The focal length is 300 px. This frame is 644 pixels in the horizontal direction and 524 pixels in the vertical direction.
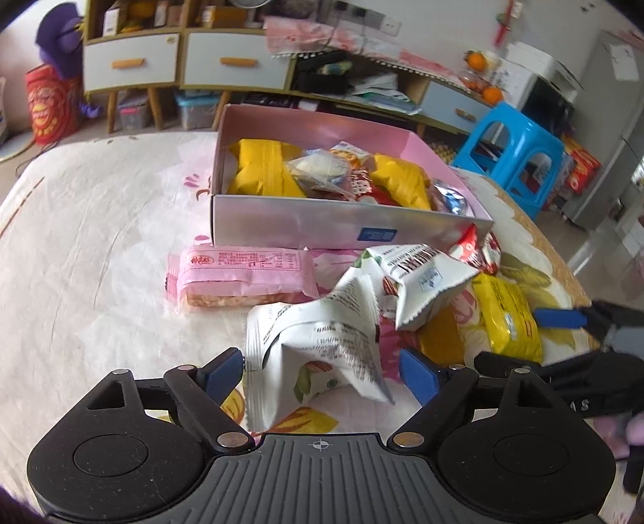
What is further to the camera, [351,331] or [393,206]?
[393,206]

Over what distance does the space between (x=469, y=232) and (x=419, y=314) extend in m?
0.13

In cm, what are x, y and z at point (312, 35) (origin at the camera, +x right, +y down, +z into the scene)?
(-3.4, -81.5, 76.0)

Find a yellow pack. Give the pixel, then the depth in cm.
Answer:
(507, 319), 20.1 cm

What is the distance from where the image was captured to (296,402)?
5.11 inches

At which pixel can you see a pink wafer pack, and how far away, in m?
(242,276), 0.168 m

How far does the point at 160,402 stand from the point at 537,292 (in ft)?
1.17

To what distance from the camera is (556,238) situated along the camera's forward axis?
4.114ft

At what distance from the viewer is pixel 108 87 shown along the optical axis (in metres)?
0.68

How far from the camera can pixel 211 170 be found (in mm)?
272

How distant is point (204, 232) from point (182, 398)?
16.7cm

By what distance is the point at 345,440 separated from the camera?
0.198 feet

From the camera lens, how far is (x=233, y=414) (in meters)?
0.14

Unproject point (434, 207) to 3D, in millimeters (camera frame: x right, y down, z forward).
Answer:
(107, -68, 266)

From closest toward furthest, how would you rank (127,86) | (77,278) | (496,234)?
(77,278), (496,234), (127,86)

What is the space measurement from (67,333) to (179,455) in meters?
0.15

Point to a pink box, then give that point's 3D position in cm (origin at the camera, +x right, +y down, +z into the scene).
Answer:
[310, 232], at (-0.8, -3.3, 21.3)

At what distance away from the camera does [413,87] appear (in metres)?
1.01

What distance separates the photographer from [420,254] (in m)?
0.18

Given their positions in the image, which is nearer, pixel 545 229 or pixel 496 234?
pixel 496 234
